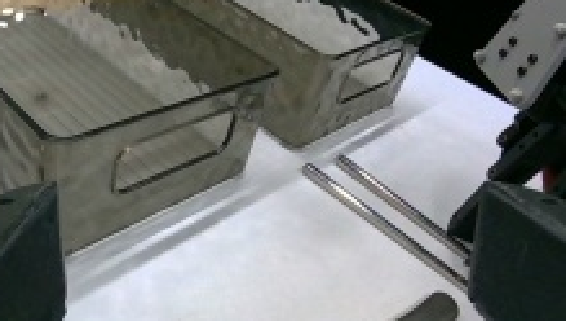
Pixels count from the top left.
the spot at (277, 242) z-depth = 32.6 cm
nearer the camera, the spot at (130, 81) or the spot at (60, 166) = The spot at (60, 166)
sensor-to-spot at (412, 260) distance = 34.9 cm
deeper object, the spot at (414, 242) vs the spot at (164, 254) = The spot at (414, 242)
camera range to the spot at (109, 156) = 24.9 cm
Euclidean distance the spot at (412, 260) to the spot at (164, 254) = 15.3 cm
